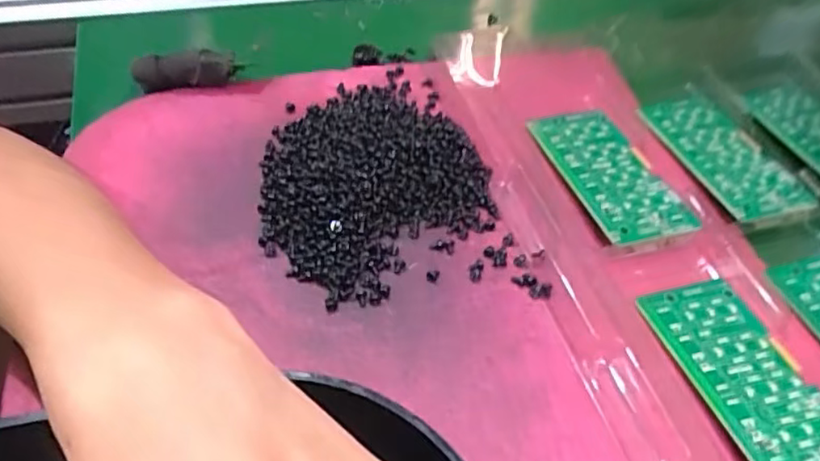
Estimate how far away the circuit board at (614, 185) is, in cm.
33.0
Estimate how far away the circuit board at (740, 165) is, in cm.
34.5
